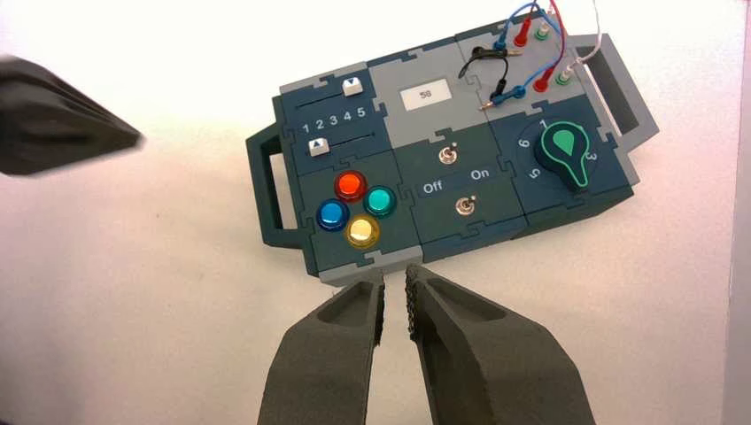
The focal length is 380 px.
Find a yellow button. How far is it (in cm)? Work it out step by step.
Pixel: (363, 232)
Endpoints: (345, 231), (379, 231)
Size in pixels = 379 - 345 = 34 px
Real size: about 3.1 cm
Depth = focal length * real size / size in pixels = 380 * 3.1 / 34 = 34.6 cm
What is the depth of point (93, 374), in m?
0.439
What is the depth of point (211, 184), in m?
0.486
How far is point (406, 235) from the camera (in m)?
0.352
